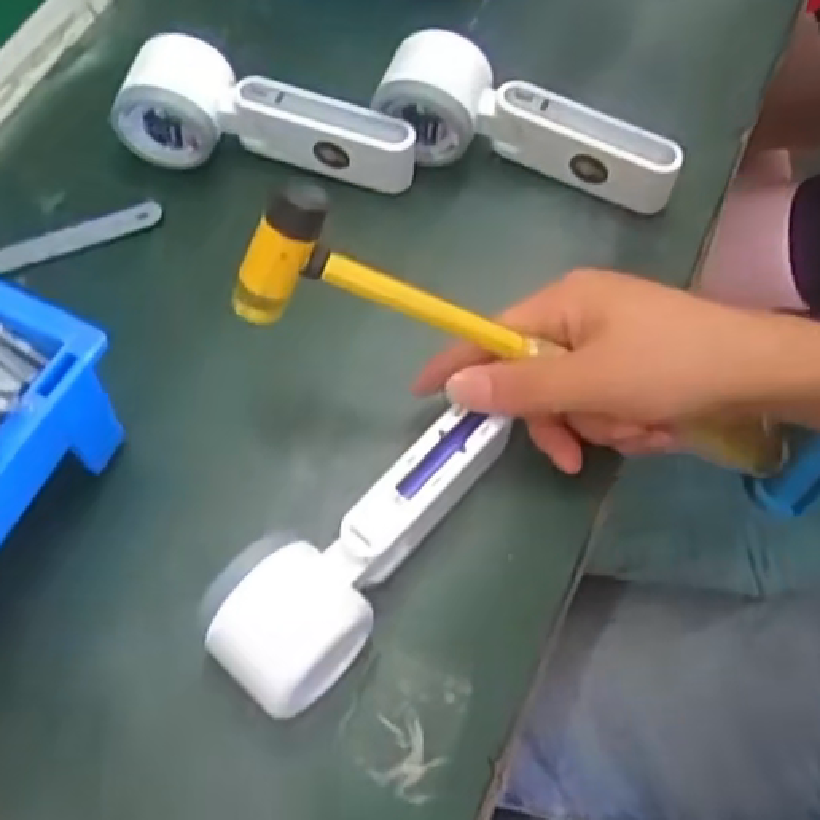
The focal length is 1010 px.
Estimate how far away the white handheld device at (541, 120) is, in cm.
56.1
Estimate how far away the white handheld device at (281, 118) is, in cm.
57.3
